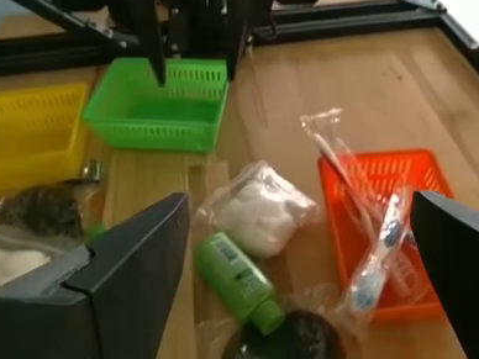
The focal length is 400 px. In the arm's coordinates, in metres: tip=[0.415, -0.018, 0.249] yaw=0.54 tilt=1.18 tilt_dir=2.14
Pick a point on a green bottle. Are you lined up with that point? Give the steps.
Green bottle: pixel (242, 276)
Going straight down, the gripper lands: below the picture
Error right in the picture ≈ -0.045 m
Error up in the picture ≈ 0.094 m
Picture right, in the arm's axes = (cos(yaw), sin(yaw)) = (cos(0.54), sin(0.54)) = (0.858, 0.514)
Picture up, in the arm's axes = (-sin(yaw), cos(yaw)) = (-0.514, 0.858)
Move = error right × picture right + error up × picture up = -0.045 × (0.858, 0.514) + 0.094 × (-0.514, 0.858) = (-0.087, 0.058) m
Goal = tip + move = (0.415, -0.018) + (-0.087, 0.058) = (0.328, 0.040) m
Distance to move = √((-0.087)² + 0.058²) = 0.105 m
Lined up (within 0.02 m)? 0.105 ≥ 0.02, so no
